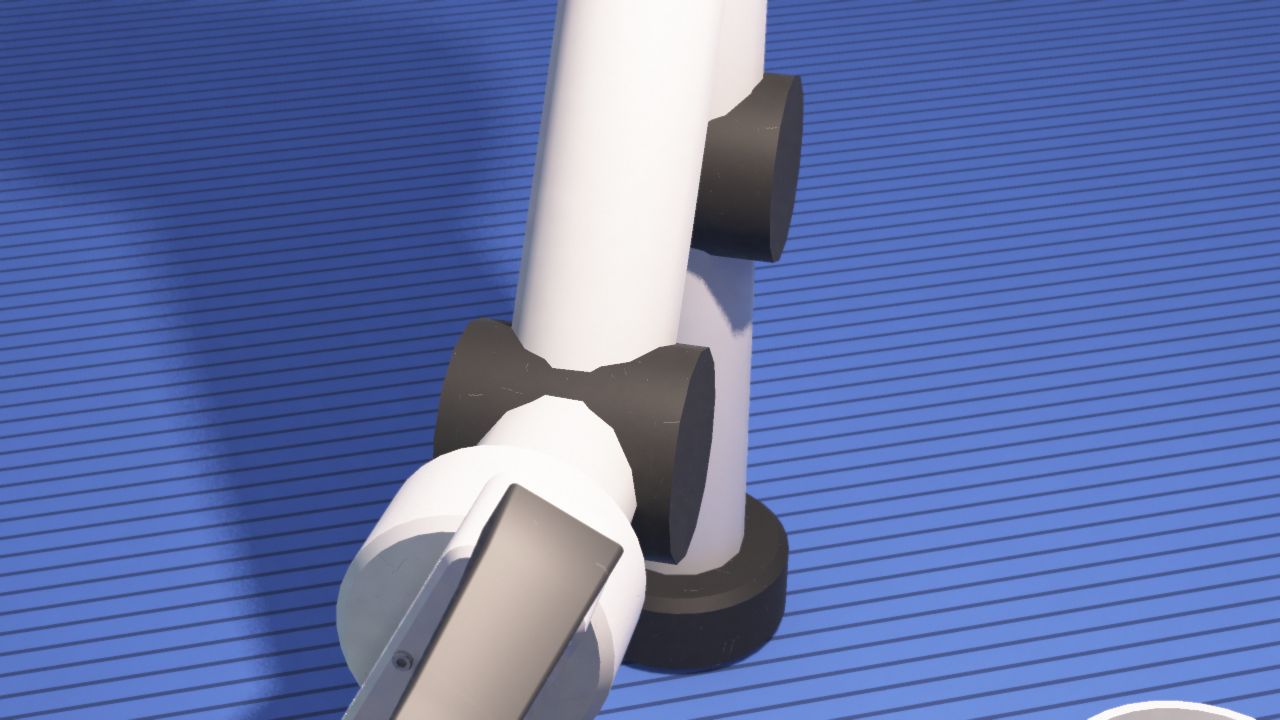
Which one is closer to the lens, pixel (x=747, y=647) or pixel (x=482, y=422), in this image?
Pixel (x=482, y=422), I think.
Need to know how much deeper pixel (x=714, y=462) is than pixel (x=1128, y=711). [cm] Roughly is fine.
About 15 cm.
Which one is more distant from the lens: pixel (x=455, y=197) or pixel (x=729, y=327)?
Pixel (x=455, y=197) is deeper.
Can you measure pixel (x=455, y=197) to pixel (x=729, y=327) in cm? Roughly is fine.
My estimate is 40 cm.
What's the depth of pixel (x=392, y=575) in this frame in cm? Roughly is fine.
That's 51 cm.
